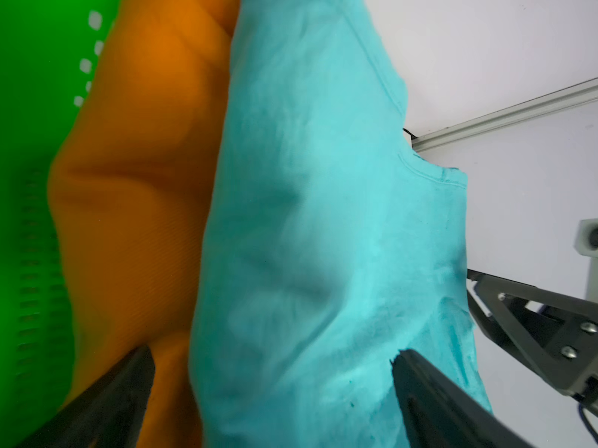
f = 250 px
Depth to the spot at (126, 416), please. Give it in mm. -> 77 millimeters.
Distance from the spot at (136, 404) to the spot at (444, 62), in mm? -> 489 millimeters.
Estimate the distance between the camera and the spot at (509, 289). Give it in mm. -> 233 millimeters.
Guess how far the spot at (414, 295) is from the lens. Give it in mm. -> 214 millimeters.
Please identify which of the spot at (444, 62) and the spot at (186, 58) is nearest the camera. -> The spot at (186, 58).
